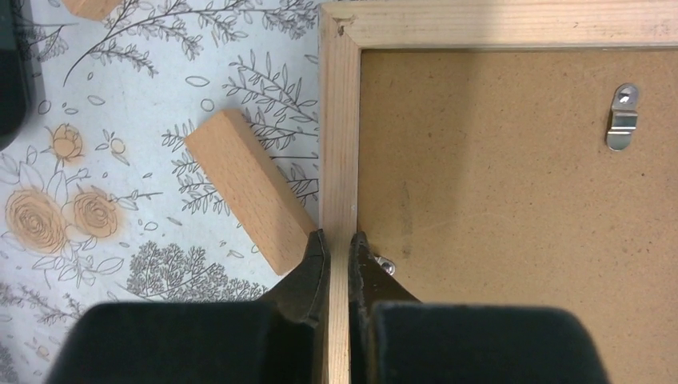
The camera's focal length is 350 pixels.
Input: Sanity check: how long is the small metal clip @ (624, 102) really (cm)? Number only.
Output: 2.5
Input: How far is the small metal clip @ (624, 102) from me, looking through this camera (cm)? Number only.
Output: 12.9
